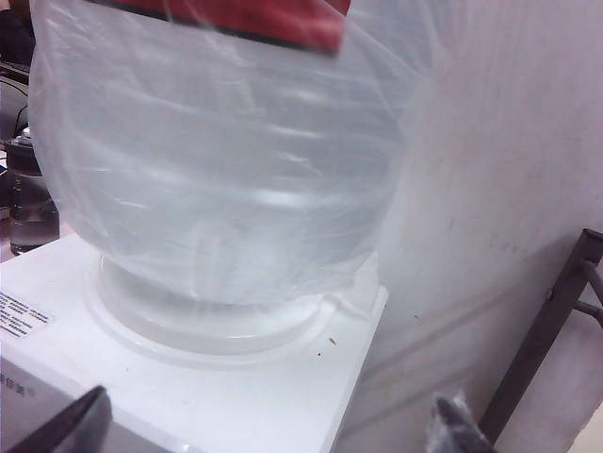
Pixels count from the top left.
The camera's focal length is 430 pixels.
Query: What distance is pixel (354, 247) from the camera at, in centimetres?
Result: 28.6
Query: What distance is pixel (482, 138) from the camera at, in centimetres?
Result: 39.6
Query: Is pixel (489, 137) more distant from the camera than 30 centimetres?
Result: Yes.
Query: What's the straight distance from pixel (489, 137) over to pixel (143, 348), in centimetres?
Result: 33.9
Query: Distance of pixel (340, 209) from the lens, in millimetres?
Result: 253
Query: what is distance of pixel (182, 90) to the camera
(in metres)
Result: 0.205
